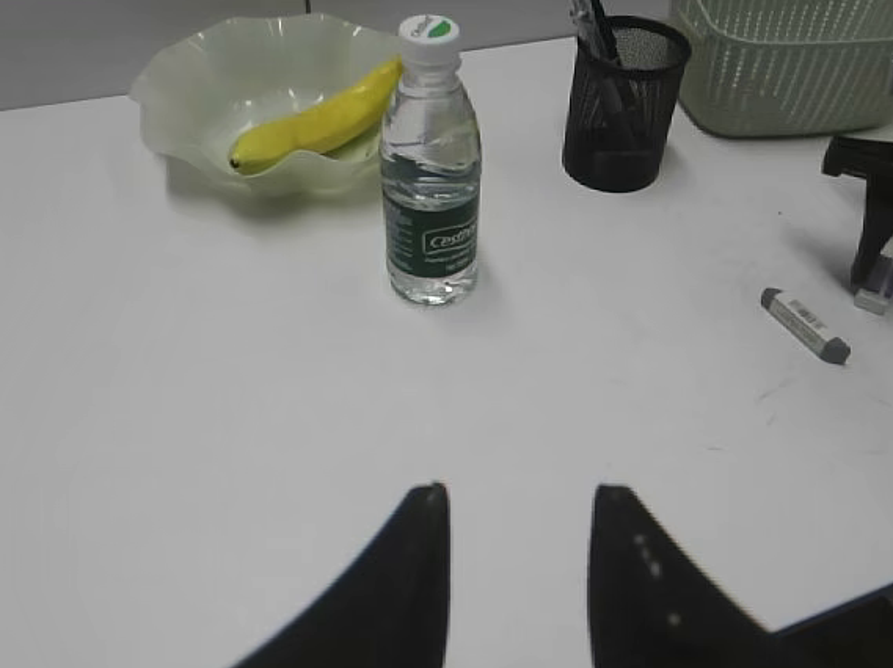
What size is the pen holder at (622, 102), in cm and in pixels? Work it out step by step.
Actual span ≈ 12.5 cm
Edge pixels: (613, 190), (638, 18)
Span in pixels = sqrt((638 - 613)^2 + (190 - 18)^2) = 174 px
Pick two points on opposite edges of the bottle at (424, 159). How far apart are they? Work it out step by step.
Actual span ≈ 5.4 cm
Edge pixels: (382, 159), (479, 159)
Span in pixels = 479 - 382 = 97 px
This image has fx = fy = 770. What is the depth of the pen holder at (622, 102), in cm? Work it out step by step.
Distance from the camera = focal length * actual span / span in pixels = 770 * 12.5 / 174 = 55.3 cm
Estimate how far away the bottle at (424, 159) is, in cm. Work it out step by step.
Distance from the camera = focal length * actual span / span in pixels = 770 * 5.4 / 97 = 42.9 cm
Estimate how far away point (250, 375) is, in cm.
45.1
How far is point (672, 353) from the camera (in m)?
0.483
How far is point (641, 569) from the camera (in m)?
0.090
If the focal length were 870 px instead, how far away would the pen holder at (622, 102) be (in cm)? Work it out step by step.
Distance from the camera = focal length * actual span / span in pixels = 870 * 12.5 / 174 = 62.5 cm
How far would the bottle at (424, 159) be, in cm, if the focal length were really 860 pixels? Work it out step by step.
Distance from the camera = focal length * actual span / span in pixels = 860 * 5.4 / 97 = 47.9 cm
